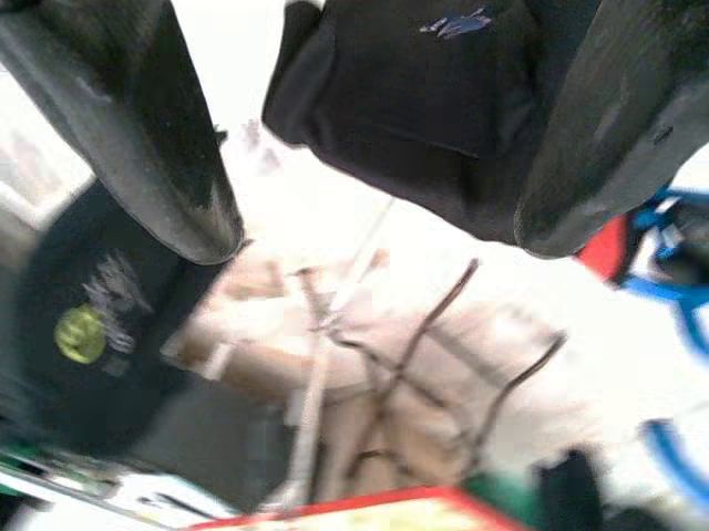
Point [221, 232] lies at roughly 8.8 centimetres from the camera.
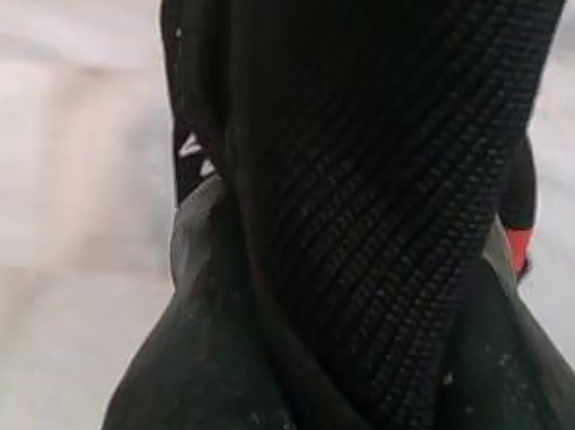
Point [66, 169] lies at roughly 79.1 centimetres from the camera.
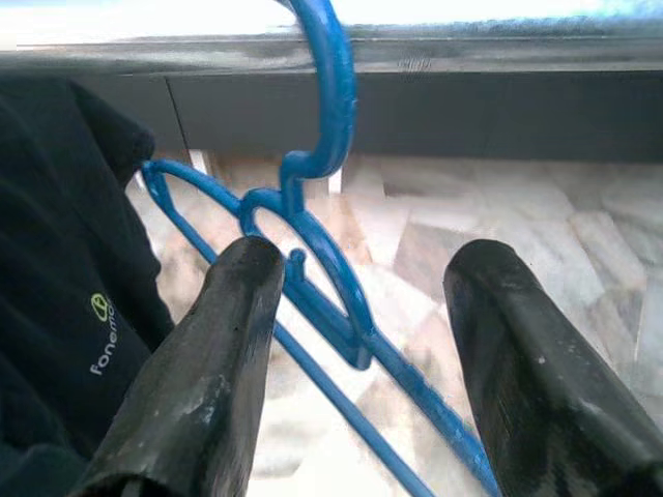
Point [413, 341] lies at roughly 91.4 centimetres from the camera.
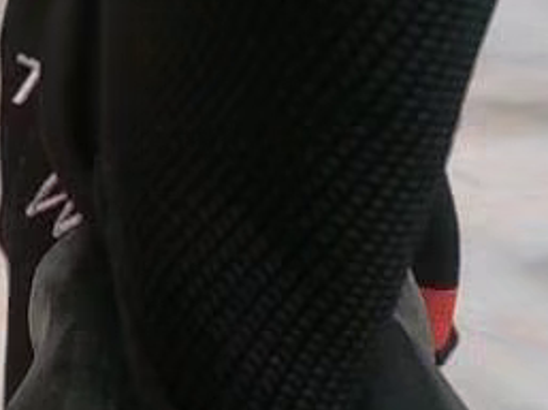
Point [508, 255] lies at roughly 92.9 centimetres from the camera.
